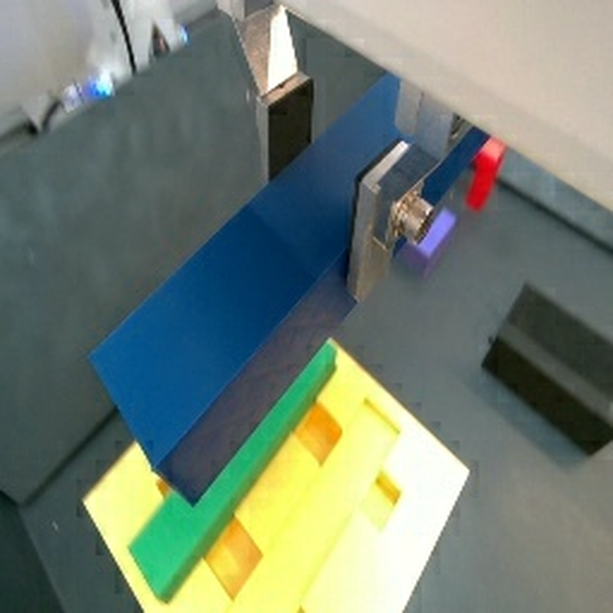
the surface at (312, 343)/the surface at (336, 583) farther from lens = surface at (336, 583)
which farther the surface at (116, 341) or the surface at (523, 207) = surface at (523, 207)
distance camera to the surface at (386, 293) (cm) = 47
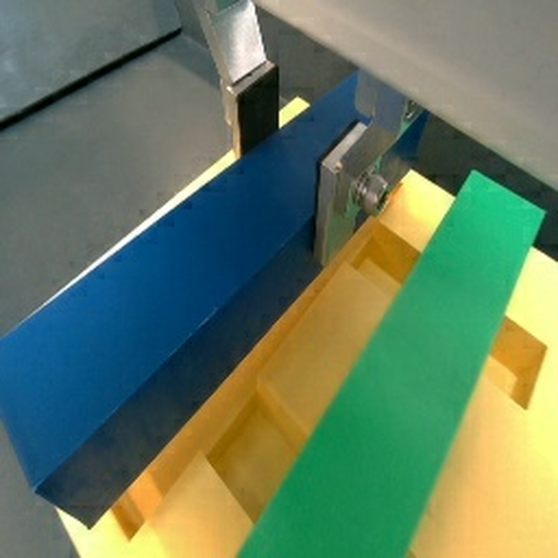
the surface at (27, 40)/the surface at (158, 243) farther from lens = surface at (27, 40)
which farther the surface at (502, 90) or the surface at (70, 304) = surface at (70, 304)
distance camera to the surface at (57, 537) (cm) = 17
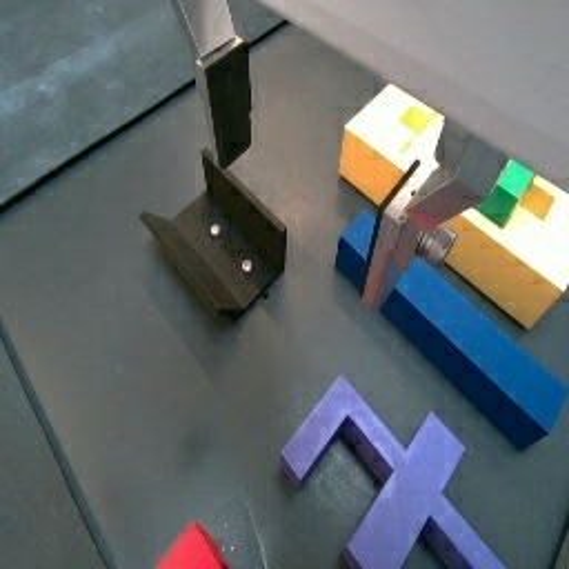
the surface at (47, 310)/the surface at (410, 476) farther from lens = surface at (47, 310)
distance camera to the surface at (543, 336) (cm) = 33
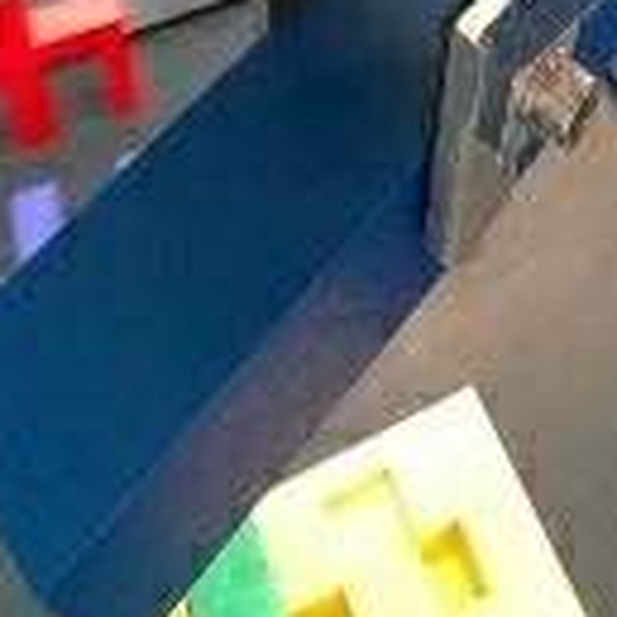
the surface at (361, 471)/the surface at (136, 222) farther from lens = surface at (361, 471)
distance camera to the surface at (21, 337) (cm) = 13
